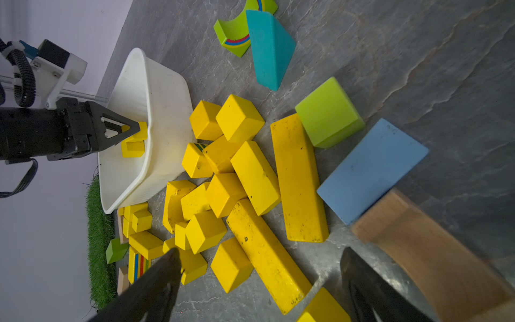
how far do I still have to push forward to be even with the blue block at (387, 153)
1.3 inches
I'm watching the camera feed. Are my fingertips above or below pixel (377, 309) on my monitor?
above
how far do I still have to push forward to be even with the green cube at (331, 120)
1.8 inches
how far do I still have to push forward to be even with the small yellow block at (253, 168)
3.3 inches
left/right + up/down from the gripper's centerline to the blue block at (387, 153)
2.9 inches to the right / 1.7 inches up
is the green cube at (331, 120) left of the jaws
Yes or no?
no
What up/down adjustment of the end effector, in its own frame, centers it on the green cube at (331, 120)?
2.2 inches up
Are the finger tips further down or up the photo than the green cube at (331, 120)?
down
